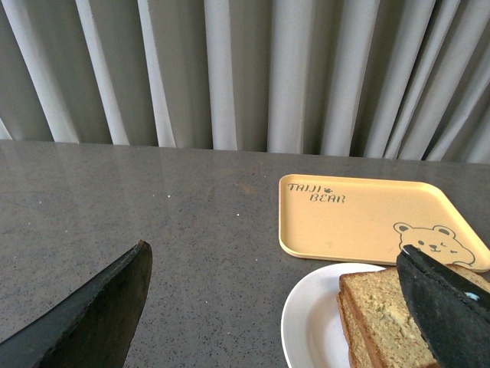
Query: Please state the horizontal and vertical adjustment that aligns the gripper's axis with the plate near (306, 330).
[a] left by 5.9cm; up by 23.0cm
[b] right by 5.9cm; up by 23.0cm
[c] left by 5.9cm; down by 23.0cm
[d] right by 5.9cm; down by 23.0cm
Result: [d] right by 5.9cm; down by 23.0cm
Query: How far should I advance the hand so its fingertips are level with the plate near (306, 330)?
[a] 13.1cm
[b] 24.7cm
Result: [a] 13.1cm
